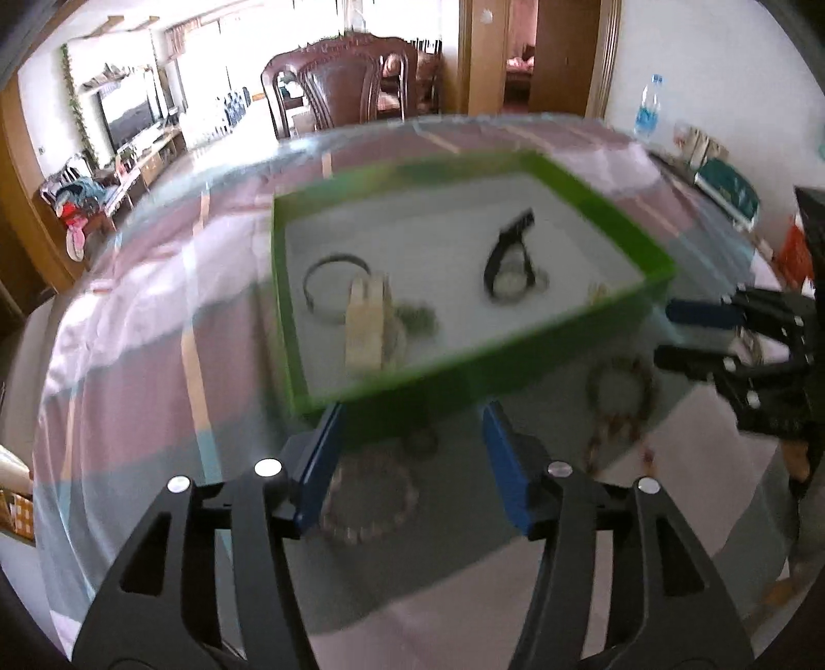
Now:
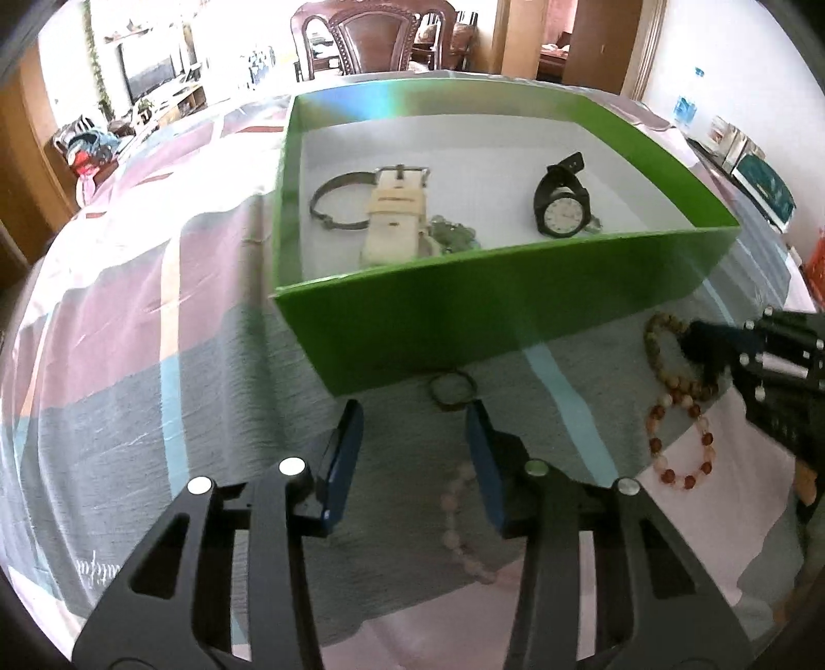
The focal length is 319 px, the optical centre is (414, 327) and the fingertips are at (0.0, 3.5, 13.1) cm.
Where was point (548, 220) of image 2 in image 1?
[497, 289]
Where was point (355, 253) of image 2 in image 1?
[339, 345]
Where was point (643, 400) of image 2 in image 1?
[581, 434]
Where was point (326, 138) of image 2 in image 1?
[306, 225]
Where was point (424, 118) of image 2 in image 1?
[390, 197]
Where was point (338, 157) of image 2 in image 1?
[318, 239]
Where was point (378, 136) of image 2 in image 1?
[351, 216]
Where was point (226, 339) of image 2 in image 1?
[250, 421]
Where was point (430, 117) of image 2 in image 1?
[395, 195]
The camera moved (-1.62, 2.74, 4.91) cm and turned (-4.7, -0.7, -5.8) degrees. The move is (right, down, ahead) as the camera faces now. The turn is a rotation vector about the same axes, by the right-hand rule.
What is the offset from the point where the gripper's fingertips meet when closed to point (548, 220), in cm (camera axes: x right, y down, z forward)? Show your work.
Same point in image 1: (497, 289)
Lens distortion: too large to triangulate
Depth: about 18.5 cm
Right of the camera: about 8.7 cm
Down from the camera: about -6.9 cm
Offset = (right, down, depth) - fingertips = (8.7, -6.9, 18.5) - (0.0, 3.5, 13.1) = (8.7, -10.4, 5.4) cm
Would closing now pinch that exact spot? no
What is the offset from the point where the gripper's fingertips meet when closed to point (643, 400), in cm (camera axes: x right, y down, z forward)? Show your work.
Same point in image 1: (581, 434)
Lens distortion: too large to triangulate
Depth: about 13.4 cm
Right of the camera: about 12.2 cm
Down from the camera: about 3.9 cm
Offset = (right, down, depth) - fingertips = (12.2, 3.9, 13.4) - (0.0, 3.5, 13.1) = (12.2, 0.4, 0.3) cm
Would closing now pinch that exact spot? no
